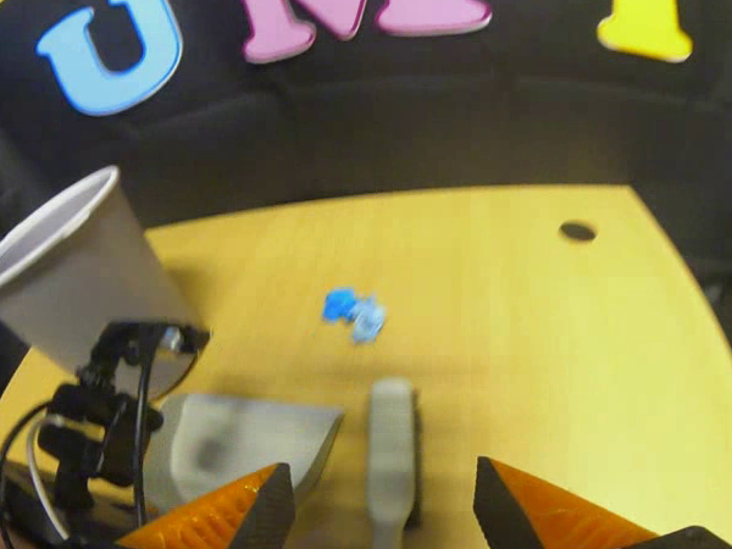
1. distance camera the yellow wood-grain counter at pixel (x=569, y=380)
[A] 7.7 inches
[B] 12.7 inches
B
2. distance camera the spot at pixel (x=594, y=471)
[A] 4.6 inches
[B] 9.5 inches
B
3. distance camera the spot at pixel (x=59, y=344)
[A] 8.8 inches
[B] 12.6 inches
B
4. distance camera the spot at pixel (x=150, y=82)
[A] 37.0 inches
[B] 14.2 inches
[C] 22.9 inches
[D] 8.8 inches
C
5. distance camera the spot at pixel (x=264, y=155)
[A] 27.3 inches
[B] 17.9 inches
A
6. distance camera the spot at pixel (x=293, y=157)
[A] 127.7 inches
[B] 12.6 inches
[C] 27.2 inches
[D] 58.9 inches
C
